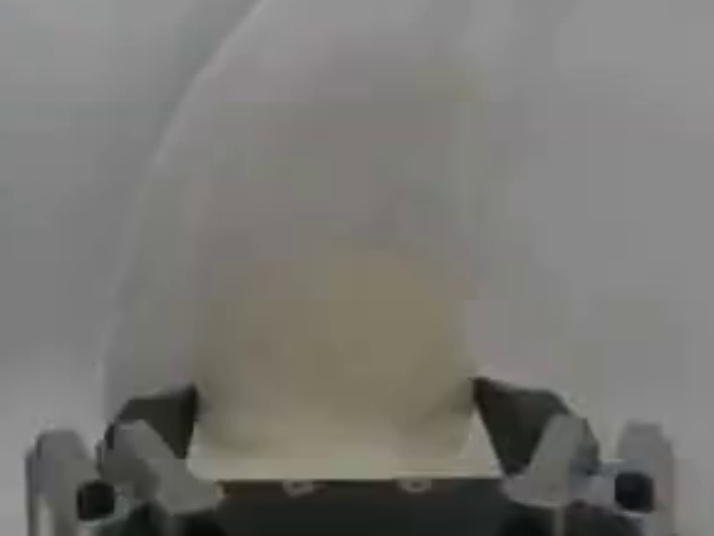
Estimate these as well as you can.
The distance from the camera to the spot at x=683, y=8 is 245 mm.
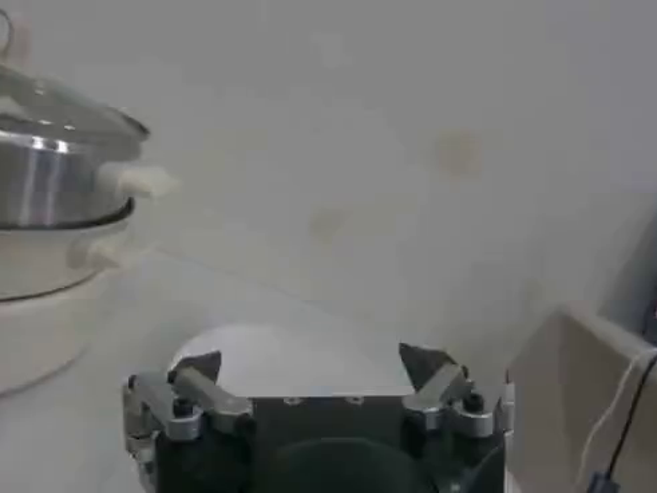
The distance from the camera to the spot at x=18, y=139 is 249 mm.
